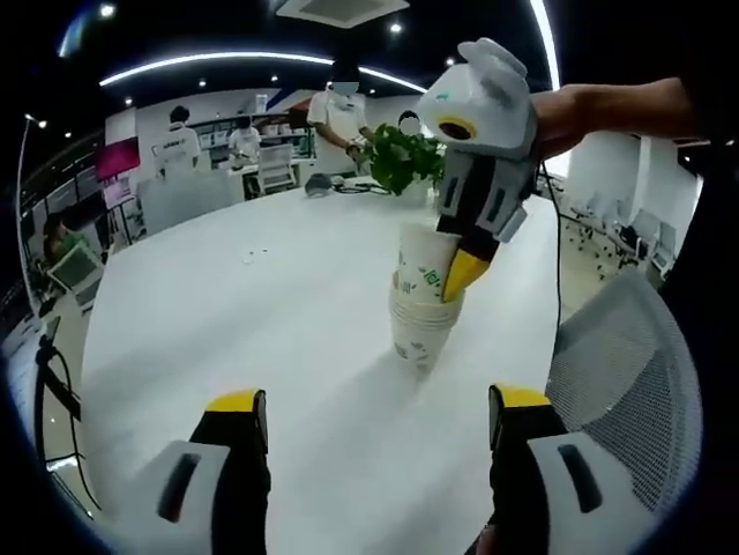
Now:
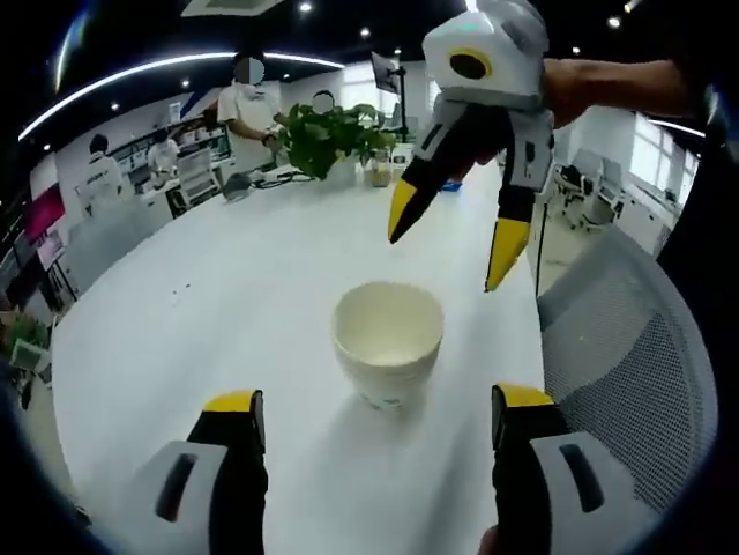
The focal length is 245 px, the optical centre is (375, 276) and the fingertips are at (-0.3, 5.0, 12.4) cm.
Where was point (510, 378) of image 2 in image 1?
[512, 382]
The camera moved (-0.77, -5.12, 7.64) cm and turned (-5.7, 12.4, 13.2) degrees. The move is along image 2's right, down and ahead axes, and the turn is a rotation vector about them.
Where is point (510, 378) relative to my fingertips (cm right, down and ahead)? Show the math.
In image 1: (512, 382)
Lens distortion: too large to triangulate
Depth ≈ 23.0 cm
Right of the camera ≈ 15.4 cm
Down from the camera ≈ 11.6 cm
Offset = (right, down, depth) - fingertips = (15.4, 11.6, 23.0) - (-0.3, 5.0, 12.4) = (15.7, 6.6, 10.6) cm
Between the fingers? no
